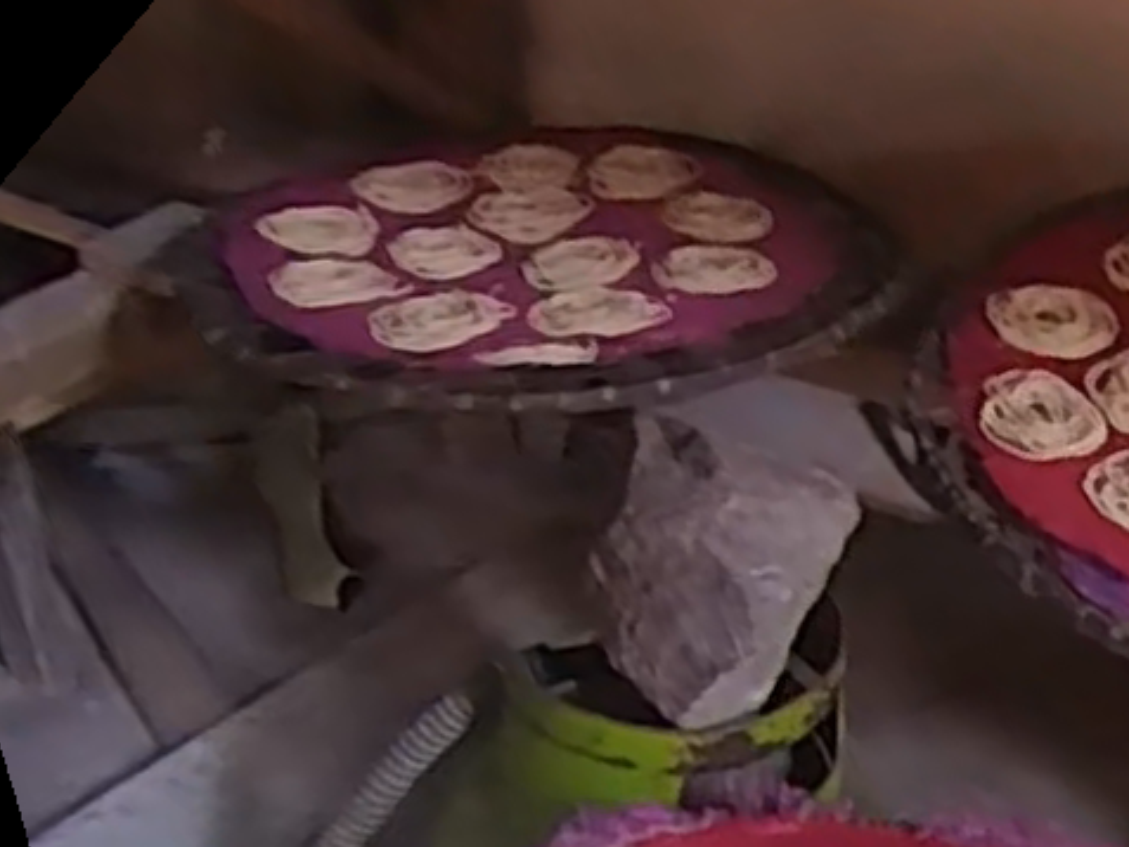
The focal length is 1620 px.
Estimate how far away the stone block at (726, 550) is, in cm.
79.1
